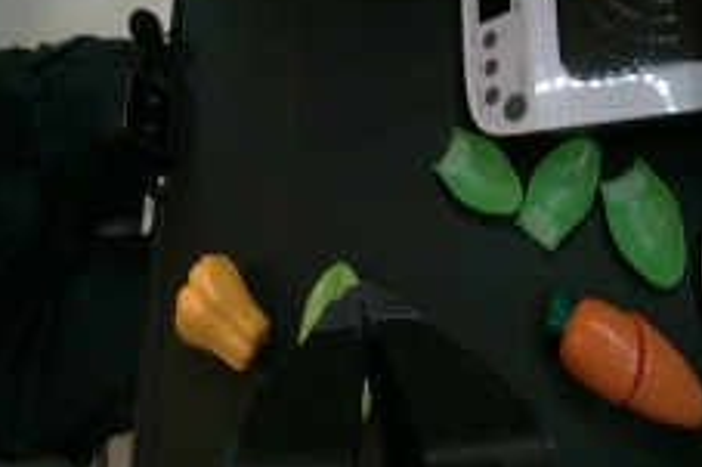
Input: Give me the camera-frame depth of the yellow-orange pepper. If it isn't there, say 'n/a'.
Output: Around 32.1 centimetres
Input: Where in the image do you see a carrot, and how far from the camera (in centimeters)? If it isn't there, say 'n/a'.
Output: <632, 363>, 23.8 centimetres
